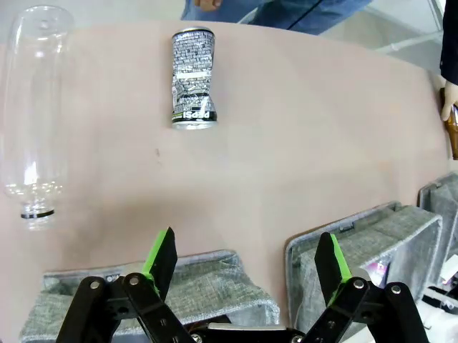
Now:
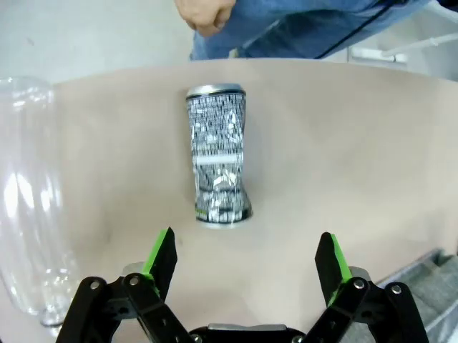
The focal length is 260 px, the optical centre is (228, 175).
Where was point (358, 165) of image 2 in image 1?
[305, 106]
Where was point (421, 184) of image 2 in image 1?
[367, 134]
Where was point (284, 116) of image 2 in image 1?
[243, 62]
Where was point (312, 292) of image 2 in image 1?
[273, 217]
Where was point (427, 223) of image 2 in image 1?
[378, 172]
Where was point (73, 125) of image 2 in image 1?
[84, 56]
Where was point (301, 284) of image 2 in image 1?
[262, 206]
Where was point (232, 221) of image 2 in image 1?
[202, 118]
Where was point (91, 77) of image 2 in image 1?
[102, 25]
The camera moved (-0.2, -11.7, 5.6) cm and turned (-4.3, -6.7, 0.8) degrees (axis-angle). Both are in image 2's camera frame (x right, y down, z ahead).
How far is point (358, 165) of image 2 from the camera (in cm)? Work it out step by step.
Same point in image 1: (305, 106)
Lens distortion: too large to triangulate
Depth ≈ 28.0 cm
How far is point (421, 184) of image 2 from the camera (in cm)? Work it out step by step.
Same point in image 1: (367, 134)
Lens distortion: too large to triangulate
Depth ≈ 31.1 cm
